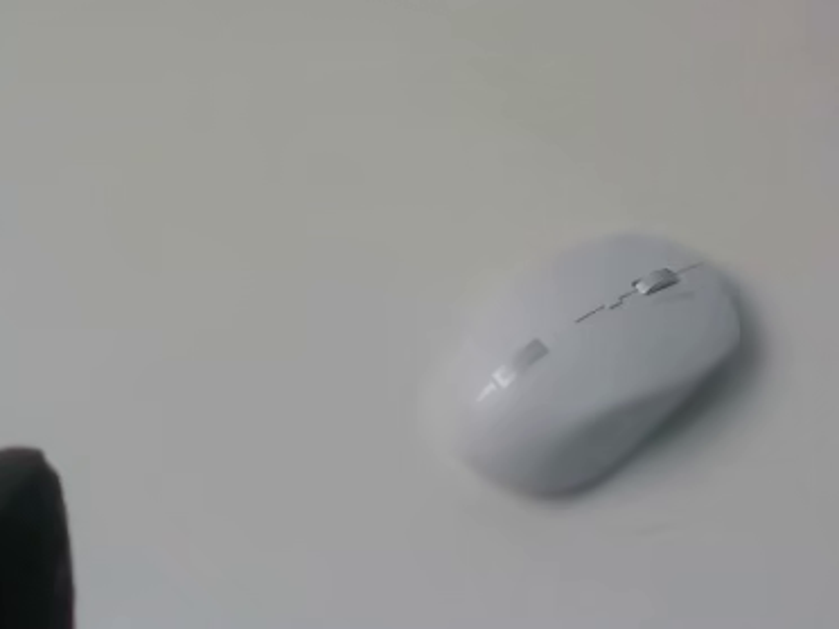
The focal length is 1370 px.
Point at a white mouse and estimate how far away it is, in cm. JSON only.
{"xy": [603, 339], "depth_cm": 40.0}
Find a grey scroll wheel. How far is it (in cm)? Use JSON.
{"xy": [659, 278], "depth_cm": 41.8}
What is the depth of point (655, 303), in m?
0.41
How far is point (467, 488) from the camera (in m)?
0.40
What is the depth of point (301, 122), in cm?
49.3
